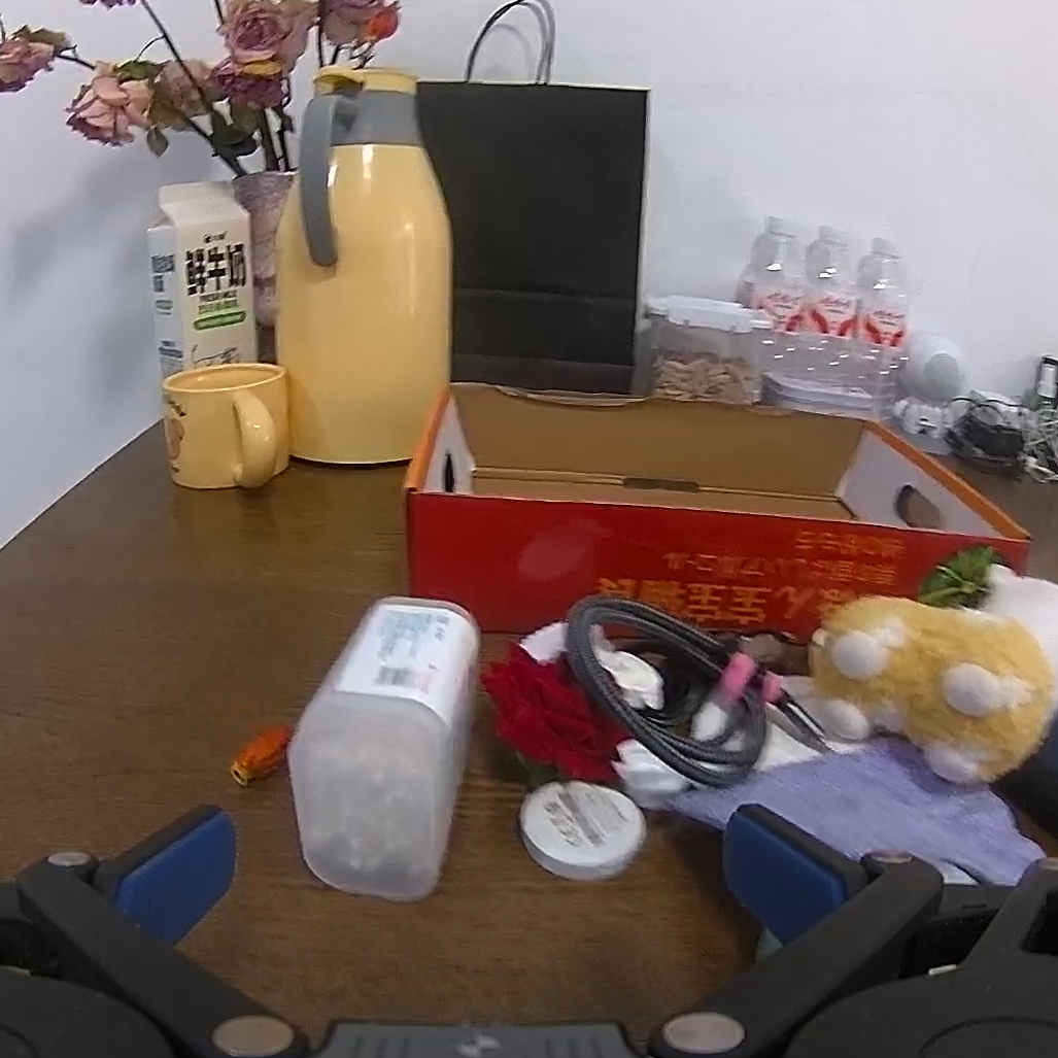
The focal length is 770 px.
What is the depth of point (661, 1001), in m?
0.195
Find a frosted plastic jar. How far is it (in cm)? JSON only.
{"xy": [384, 749], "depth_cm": 20.4}
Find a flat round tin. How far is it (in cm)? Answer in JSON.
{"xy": [582, 828], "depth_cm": 24.4}
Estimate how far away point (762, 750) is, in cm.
26.4
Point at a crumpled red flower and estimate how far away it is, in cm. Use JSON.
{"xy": [549, 718], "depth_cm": 25.7}
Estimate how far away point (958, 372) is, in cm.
69.2
